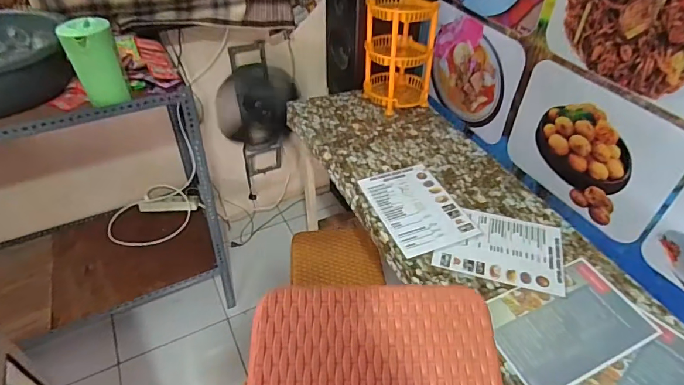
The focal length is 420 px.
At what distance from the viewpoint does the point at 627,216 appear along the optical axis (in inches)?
50.27

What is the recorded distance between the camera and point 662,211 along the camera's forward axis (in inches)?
46.53

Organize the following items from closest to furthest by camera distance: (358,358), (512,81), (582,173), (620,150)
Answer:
(358,358), (620,150), (582,173), (512,81)

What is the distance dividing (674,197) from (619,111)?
282mm

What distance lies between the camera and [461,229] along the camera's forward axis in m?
1.055

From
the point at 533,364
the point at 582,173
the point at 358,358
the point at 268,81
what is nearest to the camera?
the point at 358,358

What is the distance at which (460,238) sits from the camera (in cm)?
103.4

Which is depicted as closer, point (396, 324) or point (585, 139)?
point (396, 324)

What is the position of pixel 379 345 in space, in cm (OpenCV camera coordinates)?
(4.3, 17.2, 47.6)

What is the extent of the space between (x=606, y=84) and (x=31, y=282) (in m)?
2.108

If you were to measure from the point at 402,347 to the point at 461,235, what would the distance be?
613 mm

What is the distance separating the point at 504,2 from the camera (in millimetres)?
1458

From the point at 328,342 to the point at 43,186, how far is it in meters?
1.795

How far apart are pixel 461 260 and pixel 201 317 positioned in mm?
1171

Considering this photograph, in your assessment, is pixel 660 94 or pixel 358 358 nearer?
pixel 358 358

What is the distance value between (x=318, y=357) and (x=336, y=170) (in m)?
0.800

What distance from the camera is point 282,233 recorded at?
7.091ft

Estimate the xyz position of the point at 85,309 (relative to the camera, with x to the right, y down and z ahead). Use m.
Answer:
(-0.903, 0.415, 1.546)

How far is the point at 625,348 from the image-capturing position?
802 mm

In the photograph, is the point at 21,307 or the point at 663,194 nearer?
the point at 663,194

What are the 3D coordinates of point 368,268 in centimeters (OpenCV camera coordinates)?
(8.6, 24.3, 136.0)

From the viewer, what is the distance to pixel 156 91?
1165 millimetres

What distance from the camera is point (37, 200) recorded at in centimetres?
181.1
